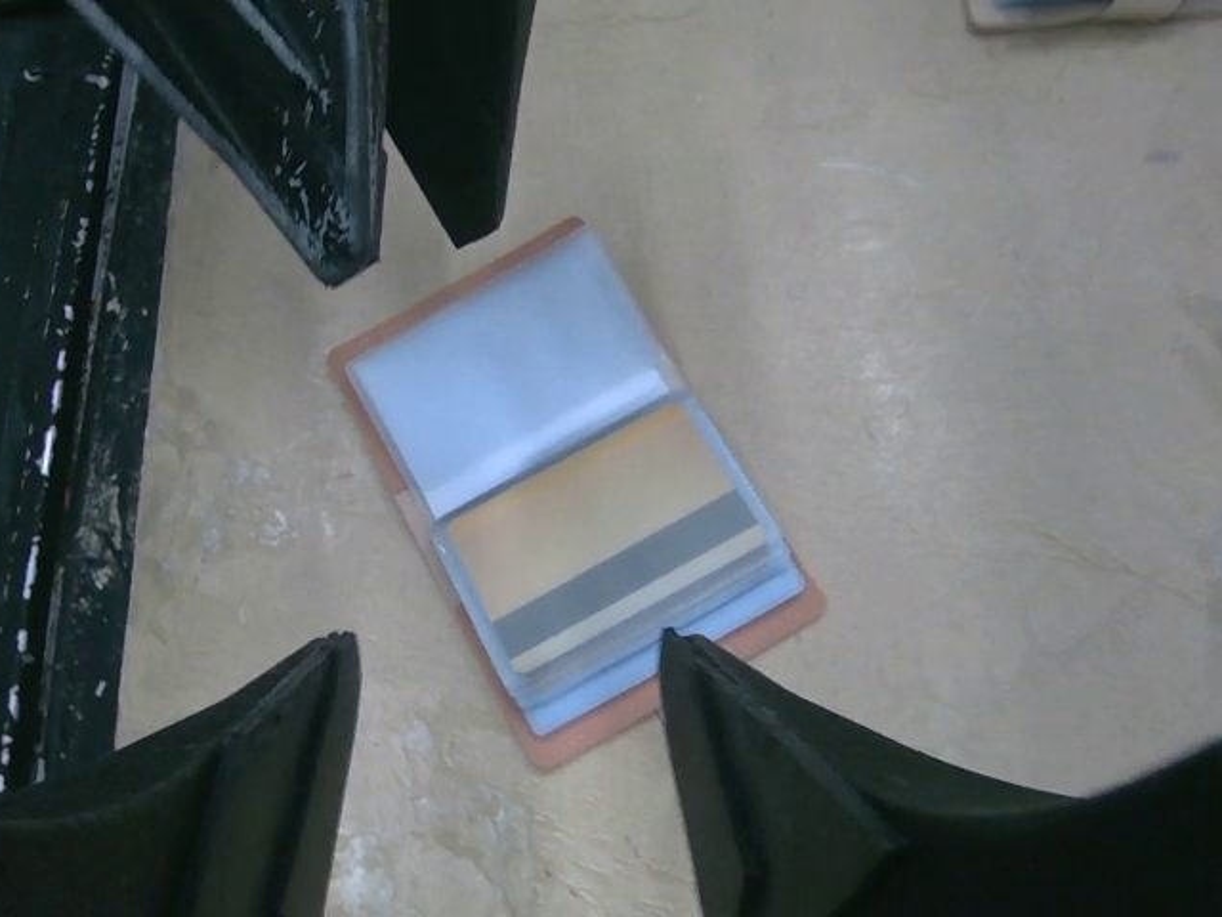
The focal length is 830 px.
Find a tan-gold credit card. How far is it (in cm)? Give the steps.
Location: (604, 539)
Endpoints: (481, 605), (727, 474)
Apparent size = sqrt((727 - 481)**2 + (605 - 474)**2) = 279 px
Actual size ~ 8.6 cm
Distance from the camera = focal length * actual size / apparent size = 830 * 8.6 / 279 = 25.6 cm
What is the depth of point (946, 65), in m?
0.307
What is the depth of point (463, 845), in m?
0.253
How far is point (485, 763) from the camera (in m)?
0.259
